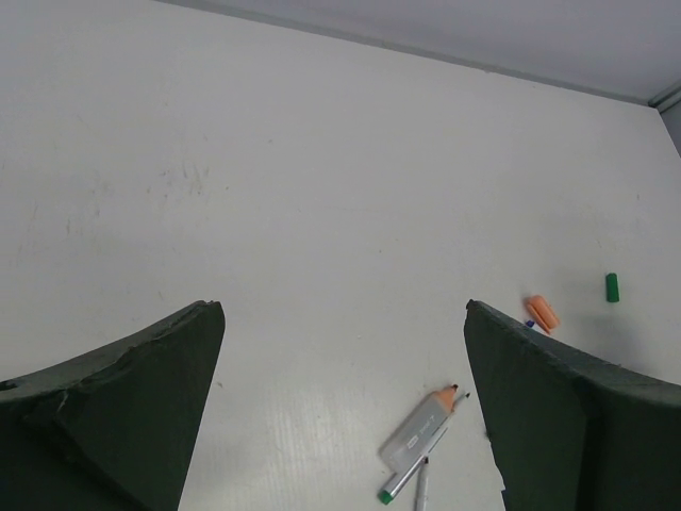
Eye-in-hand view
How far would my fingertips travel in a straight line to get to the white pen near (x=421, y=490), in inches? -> 11.6
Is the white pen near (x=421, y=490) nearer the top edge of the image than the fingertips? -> no
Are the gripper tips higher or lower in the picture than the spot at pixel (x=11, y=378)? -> higher
